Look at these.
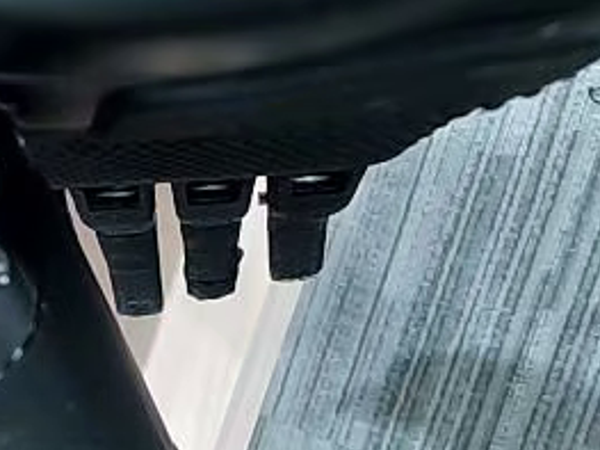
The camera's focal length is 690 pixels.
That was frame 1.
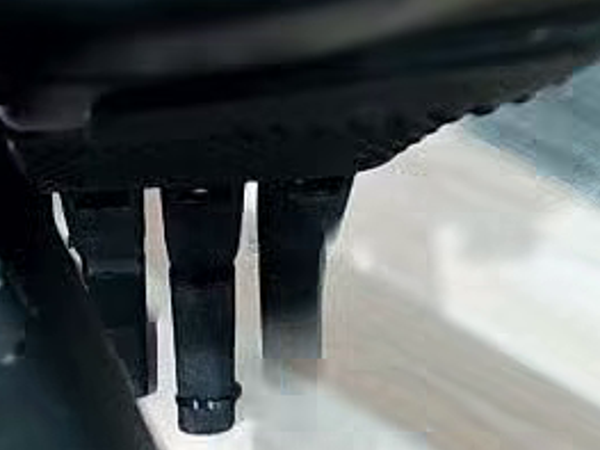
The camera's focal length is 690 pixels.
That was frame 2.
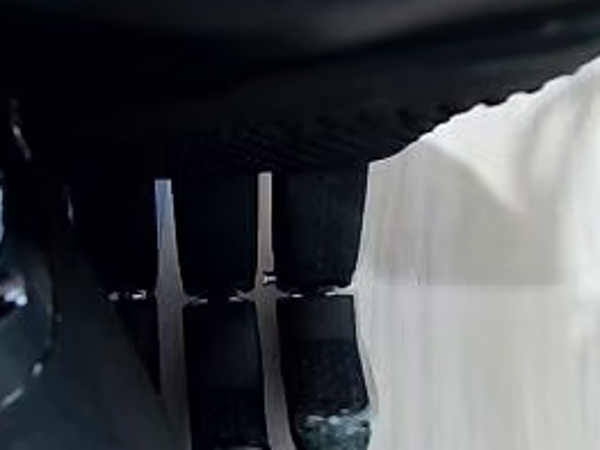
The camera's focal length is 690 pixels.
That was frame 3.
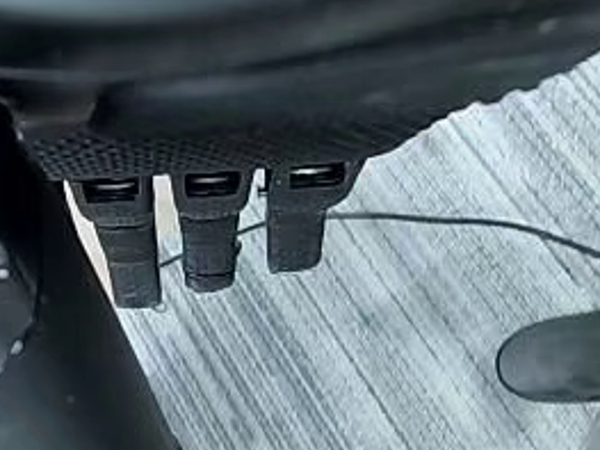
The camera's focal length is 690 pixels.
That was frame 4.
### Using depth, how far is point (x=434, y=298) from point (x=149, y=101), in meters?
0.607

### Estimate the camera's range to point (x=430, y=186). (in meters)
0.661

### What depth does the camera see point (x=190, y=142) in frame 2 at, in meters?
0.067

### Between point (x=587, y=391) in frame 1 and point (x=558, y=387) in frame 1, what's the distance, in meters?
0.020

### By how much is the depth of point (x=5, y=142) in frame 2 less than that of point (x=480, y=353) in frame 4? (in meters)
0.573

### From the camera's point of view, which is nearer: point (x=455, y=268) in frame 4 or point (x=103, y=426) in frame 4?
point (x=103, y=426) in frame 4

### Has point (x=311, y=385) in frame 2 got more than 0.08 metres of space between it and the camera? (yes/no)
yes

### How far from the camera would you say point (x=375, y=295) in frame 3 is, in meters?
0.156

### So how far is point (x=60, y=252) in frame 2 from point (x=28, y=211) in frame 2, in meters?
0.005

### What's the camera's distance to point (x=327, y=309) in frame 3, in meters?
0.138

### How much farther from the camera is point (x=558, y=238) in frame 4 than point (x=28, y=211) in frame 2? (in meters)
0.562

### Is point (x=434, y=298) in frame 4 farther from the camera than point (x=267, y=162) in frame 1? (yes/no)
yes

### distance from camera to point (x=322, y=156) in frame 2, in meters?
0.076

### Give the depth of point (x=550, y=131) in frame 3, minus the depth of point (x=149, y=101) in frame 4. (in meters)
0.102

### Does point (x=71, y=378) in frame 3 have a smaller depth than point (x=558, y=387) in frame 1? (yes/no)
yes

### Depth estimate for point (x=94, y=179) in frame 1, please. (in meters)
0.075

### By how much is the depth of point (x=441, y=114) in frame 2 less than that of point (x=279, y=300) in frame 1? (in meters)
0.611

